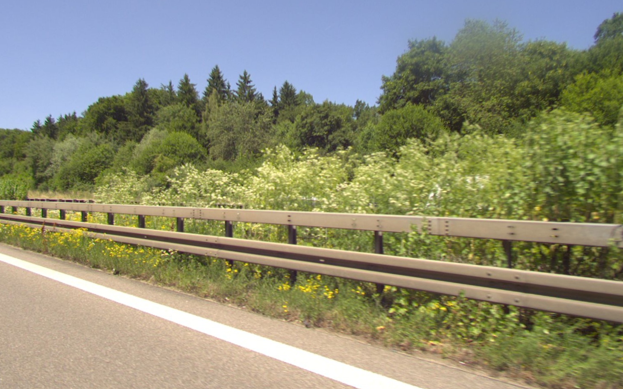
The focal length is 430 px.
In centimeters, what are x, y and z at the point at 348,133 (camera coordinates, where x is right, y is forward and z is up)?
(462, 5489, 765)

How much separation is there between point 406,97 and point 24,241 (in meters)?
38.2

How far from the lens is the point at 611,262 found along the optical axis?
4.48 meters

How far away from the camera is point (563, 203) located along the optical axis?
13.6 feet

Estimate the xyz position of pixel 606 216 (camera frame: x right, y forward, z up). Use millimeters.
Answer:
(2892, 4526, -201)

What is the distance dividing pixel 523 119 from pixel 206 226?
36.5 metres

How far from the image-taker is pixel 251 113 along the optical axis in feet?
209

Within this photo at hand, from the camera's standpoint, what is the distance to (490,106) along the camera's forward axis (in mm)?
38520

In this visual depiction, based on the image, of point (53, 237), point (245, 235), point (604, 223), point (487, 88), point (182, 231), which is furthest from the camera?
point (487, 88)

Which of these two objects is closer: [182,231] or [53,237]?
[182,231]

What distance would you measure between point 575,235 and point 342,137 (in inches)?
1953

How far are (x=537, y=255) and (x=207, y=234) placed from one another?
5.79 metres

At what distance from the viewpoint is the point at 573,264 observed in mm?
4253

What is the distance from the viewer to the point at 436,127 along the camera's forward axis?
115 feet

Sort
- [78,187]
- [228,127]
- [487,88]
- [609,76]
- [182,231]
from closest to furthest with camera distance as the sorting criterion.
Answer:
[182,231] → [609,76] → [487,88] → [228,127] → [78,187]

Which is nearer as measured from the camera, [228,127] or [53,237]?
[53,237]

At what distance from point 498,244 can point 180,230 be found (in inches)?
264

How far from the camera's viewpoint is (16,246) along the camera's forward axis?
34.2ft

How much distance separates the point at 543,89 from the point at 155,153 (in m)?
47.0

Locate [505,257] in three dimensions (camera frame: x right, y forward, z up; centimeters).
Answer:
(208, 487, -66)

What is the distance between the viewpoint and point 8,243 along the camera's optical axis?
10879 millimetres

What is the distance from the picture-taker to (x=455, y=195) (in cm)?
507

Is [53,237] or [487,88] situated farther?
[487,88]
